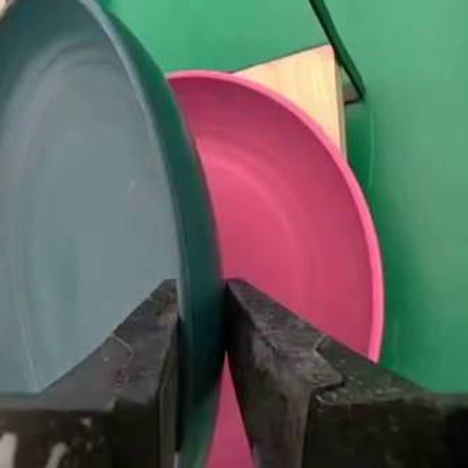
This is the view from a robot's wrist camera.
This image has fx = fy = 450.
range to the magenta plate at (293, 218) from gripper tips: 7.2 centimetres
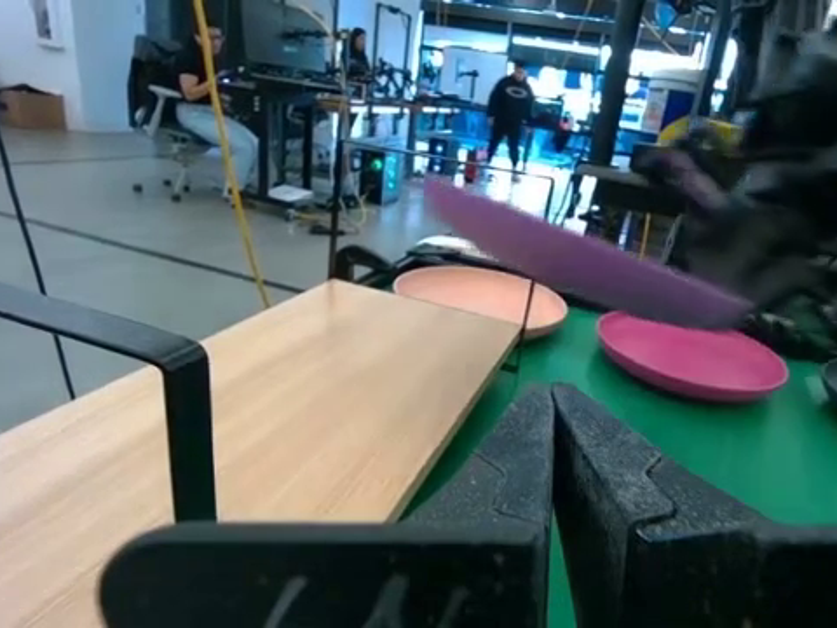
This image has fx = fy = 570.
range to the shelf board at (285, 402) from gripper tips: 27.0 centimetres
